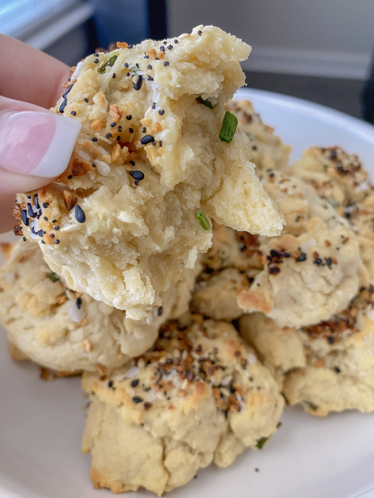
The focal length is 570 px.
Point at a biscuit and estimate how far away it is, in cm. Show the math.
Location: (147, 169)
Endpoints: (93, 297), (211, 26)
Size in pixels = sqrt((211 - 93)**2 + (297 - 26)**2) = 296 px
True size ~ 5.5 cm
Depth = focal length * true size / size in pixels = 570 * 5.5 / 296 = 10.6 cm
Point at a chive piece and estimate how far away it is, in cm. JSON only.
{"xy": [228, 127], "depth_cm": 11.4}
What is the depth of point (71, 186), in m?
0.104
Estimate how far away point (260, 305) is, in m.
0.150
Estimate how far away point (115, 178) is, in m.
0.106
